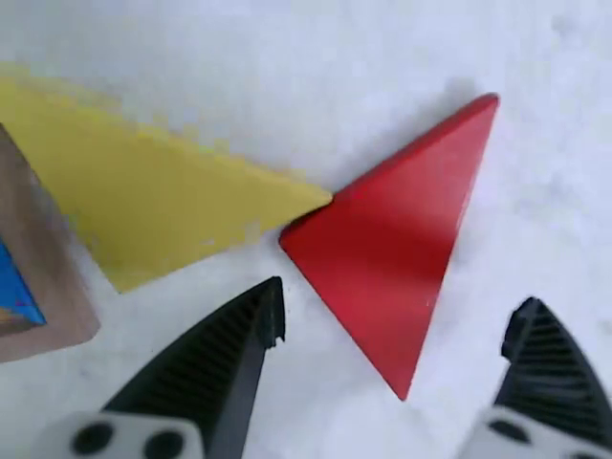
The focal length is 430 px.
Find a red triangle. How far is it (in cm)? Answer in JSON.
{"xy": [392, 240], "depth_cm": 11.8}
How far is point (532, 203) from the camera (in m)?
0.123
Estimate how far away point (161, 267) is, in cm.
12.3
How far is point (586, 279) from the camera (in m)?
0.131
